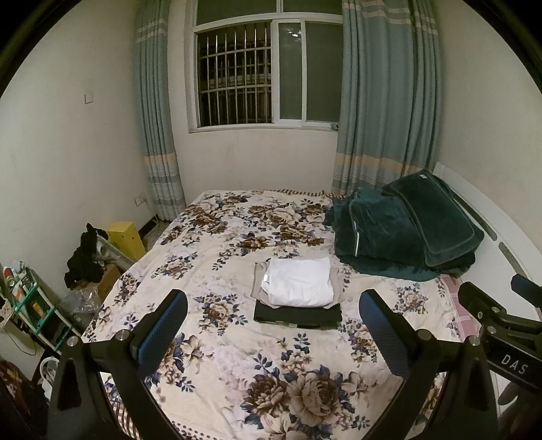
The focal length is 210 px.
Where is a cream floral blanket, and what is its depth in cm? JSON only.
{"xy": [232, 376], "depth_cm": 64.2}
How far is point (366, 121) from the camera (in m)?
1.509
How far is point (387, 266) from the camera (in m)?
1.028
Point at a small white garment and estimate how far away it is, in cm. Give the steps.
Position in the image: (292, 281)
Edges: (261, 282), (330, 282)
Size in pixels = 330 − 261 = 69 px
True size ≈ 26.1 cm
Distance = focal length × true size ÷ size in pixels = 210 × 26.1 ÷ 69 = 79.4 cm
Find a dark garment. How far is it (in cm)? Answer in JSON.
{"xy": [322, 318], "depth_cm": 74.5}
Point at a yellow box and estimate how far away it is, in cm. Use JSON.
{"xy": [123, 234], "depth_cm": 168.8}
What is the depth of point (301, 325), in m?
0.839
